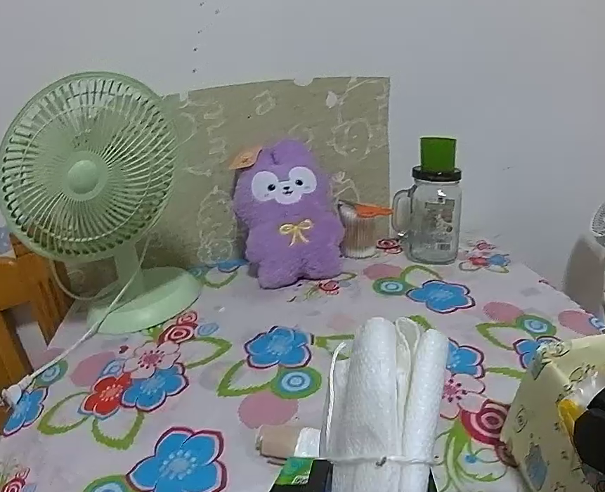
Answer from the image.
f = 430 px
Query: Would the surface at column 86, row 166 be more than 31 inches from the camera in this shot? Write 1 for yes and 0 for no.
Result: 0
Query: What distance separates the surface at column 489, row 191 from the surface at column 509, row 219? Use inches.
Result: 3.0
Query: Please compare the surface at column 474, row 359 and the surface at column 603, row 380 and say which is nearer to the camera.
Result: surface at column 603, row 380
